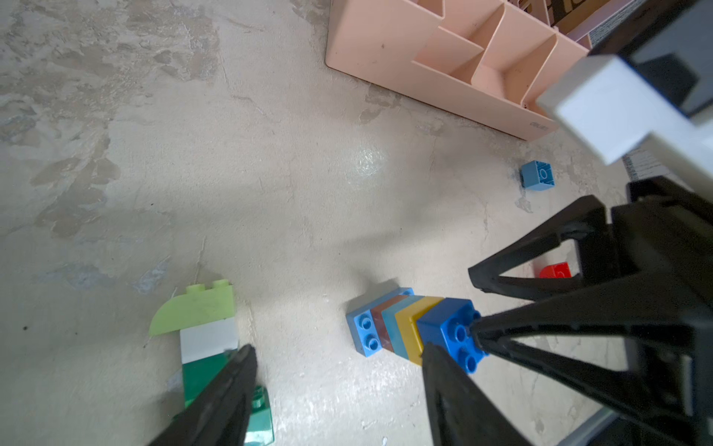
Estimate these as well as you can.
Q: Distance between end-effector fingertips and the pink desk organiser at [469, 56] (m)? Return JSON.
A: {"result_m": 0.301}
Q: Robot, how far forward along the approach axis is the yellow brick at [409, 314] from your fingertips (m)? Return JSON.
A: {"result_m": 0.059}
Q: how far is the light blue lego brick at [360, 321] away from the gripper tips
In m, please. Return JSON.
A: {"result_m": 0.116}
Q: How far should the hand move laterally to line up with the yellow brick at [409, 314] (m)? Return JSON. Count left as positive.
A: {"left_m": -0.043}
